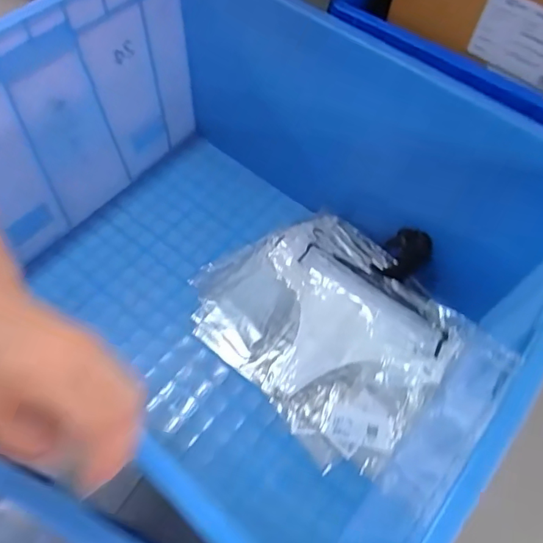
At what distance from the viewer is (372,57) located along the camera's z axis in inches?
24.66

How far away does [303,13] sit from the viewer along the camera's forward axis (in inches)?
25.21

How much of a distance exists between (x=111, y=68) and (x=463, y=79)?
0.51 m

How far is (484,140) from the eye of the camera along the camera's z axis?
0.62 metres

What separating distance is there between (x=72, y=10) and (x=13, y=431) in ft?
1.93

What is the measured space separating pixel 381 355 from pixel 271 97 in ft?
1.56

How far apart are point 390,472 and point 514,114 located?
500mm

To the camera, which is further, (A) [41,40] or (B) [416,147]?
(B) [416,147]

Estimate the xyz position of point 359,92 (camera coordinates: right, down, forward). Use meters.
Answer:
(0.128, -0.260, 0.711)

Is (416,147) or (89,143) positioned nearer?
(416,147)

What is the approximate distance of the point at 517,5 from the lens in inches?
21.80

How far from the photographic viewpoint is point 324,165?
91.4cm

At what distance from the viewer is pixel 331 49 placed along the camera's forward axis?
670 mm

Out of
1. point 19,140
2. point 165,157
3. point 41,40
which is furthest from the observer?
point 165,157

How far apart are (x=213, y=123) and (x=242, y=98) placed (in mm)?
108

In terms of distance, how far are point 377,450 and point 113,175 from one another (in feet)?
2.15

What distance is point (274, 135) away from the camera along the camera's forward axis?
0.93 m

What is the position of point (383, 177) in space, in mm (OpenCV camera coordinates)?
(194, -162, 847)

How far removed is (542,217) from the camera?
0.65 meters

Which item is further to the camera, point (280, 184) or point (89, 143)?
point (280, 184)

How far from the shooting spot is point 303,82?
77.3 cm

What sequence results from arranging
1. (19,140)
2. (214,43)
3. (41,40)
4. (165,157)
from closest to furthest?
1. (41,40)
2. (19,140)
3. (214,43)
4. (165,157)

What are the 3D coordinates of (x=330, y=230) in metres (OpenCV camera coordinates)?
(0.105, -0.073, 0.863)
